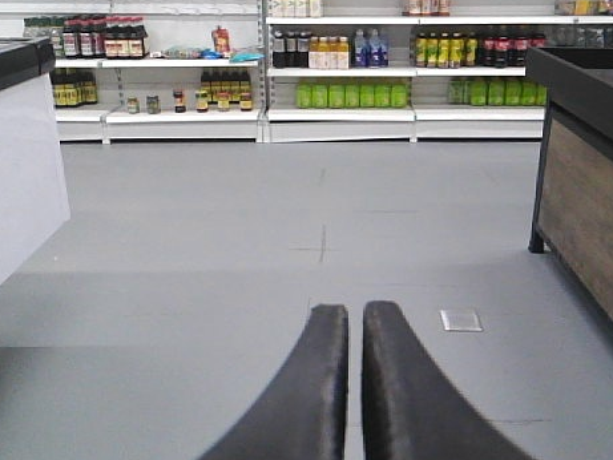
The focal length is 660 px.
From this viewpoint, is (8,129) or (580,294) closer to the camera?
(8,129)

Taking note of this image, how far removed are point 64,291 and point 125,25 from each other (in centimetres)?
218.8

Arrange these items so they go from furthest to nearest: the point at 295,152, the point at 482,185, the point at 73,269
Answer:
the point at 295,152
the point at 482,185
the point at 73,269

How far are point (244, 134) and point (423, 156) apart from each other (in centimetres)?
108.8

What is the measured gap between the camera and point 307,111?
3.985m

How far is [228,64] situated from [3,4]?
1.440 meters

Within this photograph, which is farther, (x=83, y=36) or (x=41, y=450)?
(x=83, y=36)

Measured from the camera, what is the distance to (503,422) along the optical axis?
1.561 m

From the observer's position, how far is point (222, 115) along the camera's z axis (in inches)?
155.42

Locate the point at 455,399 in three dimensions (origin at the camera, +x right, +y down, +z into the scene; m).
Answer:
(0.019, 0.021, 0.084)

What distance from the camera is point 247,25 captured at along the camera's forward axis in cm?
406.1

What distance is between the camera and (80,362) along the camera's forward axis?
1859 mm

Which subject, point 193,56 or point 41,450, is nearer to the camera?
point 41,450

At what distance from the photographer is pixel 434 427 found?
0.078 m

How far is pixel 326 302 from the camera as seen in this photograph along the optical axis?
211.7 cm

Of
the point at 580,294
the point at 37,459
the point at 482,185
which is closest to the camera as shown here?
the point at 37,459

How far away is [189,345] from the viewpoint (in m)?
1.911

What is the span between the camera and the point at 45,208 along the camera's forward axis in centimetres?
180.3

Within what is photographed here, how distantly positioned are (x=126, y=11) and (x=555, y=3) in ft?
8.628

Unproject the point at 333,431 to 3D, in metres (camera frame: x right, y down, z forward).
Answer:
(0.003, 0.024, 0.079)

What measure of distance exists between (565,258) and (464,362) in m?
0.555

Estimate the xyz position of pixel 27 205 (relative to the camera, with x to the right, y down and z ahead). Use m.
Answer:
(-0.689, -0.064, 1.688)

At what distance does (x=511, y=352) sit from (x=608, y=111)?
714 mm
